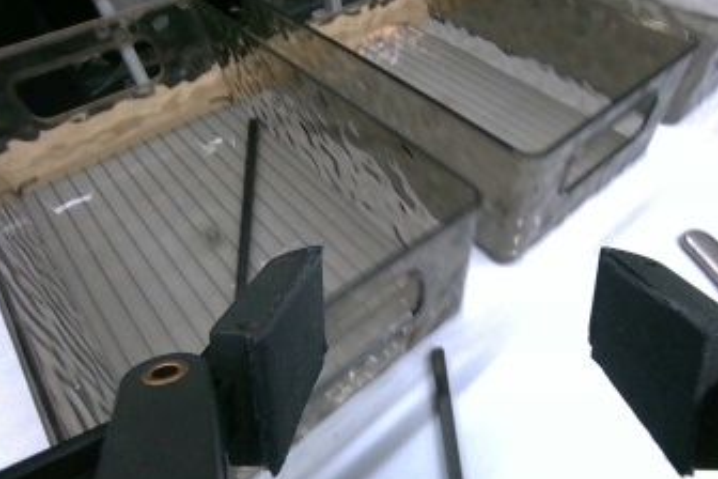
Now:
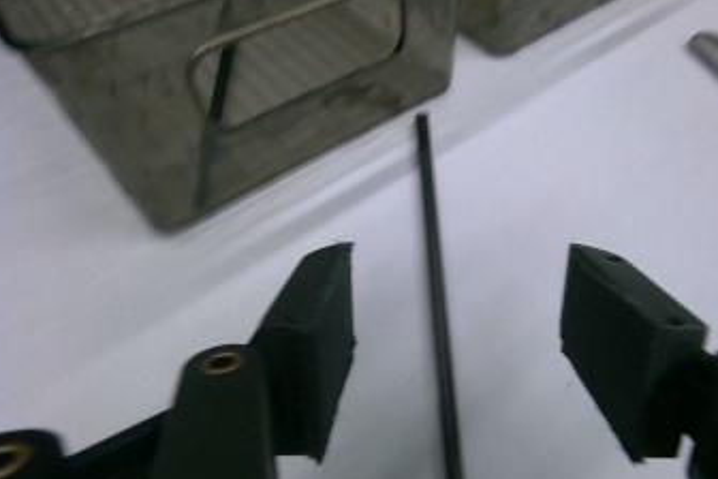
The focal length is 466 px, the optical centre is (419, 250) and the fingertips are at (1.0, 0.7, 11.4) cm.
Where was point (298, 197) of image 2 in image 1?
[322, 460]
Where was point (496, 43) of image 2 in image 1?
[502, 251]
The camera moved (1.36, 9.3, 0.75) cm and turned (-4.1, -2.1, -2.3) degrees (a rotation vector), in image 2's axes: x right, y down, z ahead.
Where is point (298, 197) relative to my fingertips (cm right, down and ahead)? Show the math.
Match in image 1: (322, 460)
Lens distortion: small
With the camera's turn undone = (322, 460) rotated by (4.1, 2.1, 2.3) degrees = (335, 416)
Disparity in y = 416 − 197 = 219 px
Pixels from centre = 416 − 250 = 166 px
Depth = (focal length × move down − pixels from centre × move ahead) / disparity = (466 × 9.3 − 166 × 0.75) / 219 = (4333.8 − 124.5) / 219 = 4209.3 / 219 = 19.2 cm
Right of the camera = (x − centre x) × depth / focal length = (298 − 419) × 19.2 / 466 = -5.0 cm
Down from the camera = (y − centre y) × depth / focal length = (197 − 250) × 19.2 / 466 = -2.2 cm
Offset = (right, down, depth) − fingertips = (-5.0, -2.2, 19.2) − (1.0, 0.7, 11.4) = (-6.0, -2.9, 7.8) cm
Between the fingers? no
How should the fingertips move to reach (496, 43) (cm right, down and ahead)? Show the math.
Match in image 1: (502, 251)
Lens distortion: small
With the camera's turn undone = (502, 251) rotated by (4.1, 2.1, 2.3) degrees = (521, 221)
Disparity in y = 221 − 43 = 178 px
Pixels from centre = 221 − 250 = -29 px
Depth = (focal length × move down − pixels from centre × move ahead) / disparity = (466 × 9.3 − (-29) × 0.75) / 178 = (4333.8 − (-21.75)) / 178 = 4355.55 / 178 = 24.5 cm
Right of the camera = (x − centre x) × depth / focal length = (496 − 419) × 24.5 / 466 = 4.0 cm
Down from the camera = (y − centre y) × depth / focal length = (43 − 250) × 24.5 / 466 = -10.9 cm
Offset = (right, down, depth) − fingertips = (4.0, -10.9, 24.5) − (1.0, 0.7, 11.4) = (3.0, -11.6, 13.1) cm
Between the fingers? no
